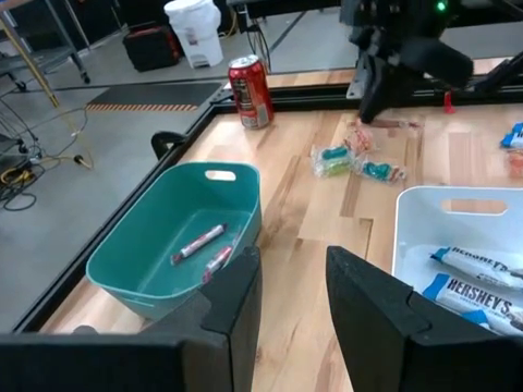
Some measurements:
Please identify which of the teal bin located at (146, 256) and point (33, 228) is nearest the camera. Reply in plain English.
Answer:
Of the teal bin located at (146, 256) and point (33, 228), nearest the camera position is the teal bin located at (146, 256).
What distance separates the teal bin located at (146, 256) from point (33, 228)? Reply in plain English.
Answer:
The teal bin located at (146, 256) and point (33, 228) are 2.20m apart.
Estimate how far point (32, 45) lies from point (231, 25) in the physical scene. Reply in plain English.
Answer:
Point (231, 25) and point (32, 45) are 2.39m apart.
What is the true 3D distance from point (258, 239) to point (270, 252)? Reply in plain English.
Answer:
Taking depth into account, point (258, 239) and point (270, 252) are 0.03m apart.
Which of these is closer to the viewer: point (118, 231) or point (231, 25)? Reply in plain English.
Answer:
Out of point (118, 231) and point (231, 25), closest to the camera is point (118, 231).
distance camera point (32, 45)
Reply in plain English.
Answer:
The distance between the camera and point (32, 45) comes out to 4.17m.
